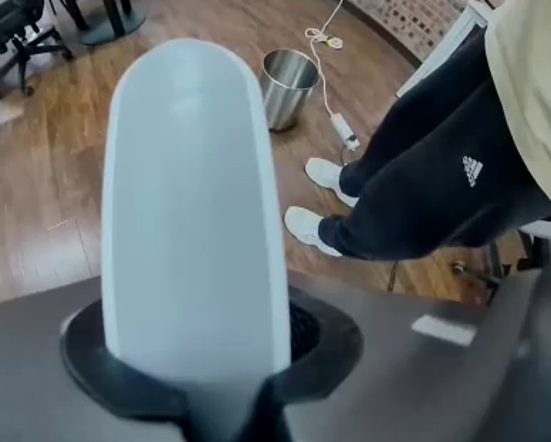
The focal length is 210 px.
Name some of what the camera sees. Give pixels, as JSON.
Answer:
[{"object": "handle", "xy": [193, 186]}]

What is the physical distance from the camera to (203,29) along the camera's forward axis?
940 mm

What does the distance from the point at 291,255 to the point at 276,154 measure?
42.2cm

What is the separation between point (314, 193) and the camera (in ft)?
3.075

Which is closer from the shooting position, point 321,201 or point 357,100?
point 321,201

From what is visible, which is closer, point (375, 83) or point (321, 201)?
point (321, 201)

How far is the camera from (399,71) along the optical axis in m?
1.334

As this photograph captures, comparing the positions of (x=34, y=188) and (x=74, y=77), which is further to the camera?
(x=74, y=77)

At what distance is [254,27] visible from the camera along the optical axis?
1.050 metres

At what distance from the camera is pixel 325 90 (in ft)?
3.536

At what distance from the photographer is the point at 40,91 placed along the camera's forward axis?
1.872ft

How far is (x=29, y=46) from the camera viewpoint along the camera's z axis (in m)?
0.413

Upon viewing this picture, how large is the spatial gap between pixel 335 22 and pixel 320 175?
143.0 centimetres

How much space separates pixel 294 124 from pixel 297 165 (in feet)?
0.709

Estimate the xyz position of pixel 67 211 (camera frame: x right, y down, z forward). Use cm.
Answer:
(-81.5, 1.7, 61.1)

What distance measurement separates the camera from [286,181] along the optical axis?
909 mm

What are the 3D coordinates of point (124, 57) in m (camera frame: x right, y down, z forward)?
(-0.819, -0.903, 0.761)

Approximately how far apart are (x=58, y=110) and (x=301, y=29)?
1.667 metres
